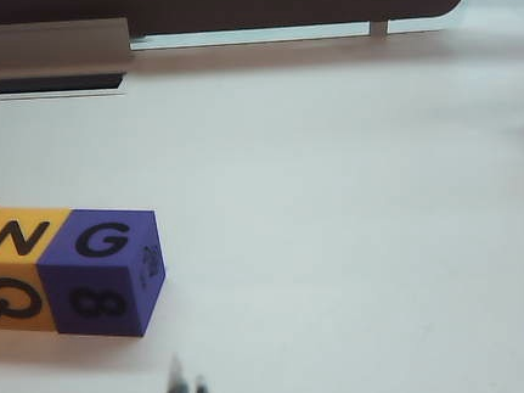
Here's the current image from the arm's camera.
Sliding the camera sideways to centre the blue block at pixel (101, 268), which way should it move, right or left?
left
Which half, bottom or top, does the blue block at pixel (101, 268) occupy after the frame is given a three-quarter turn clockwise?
bottom
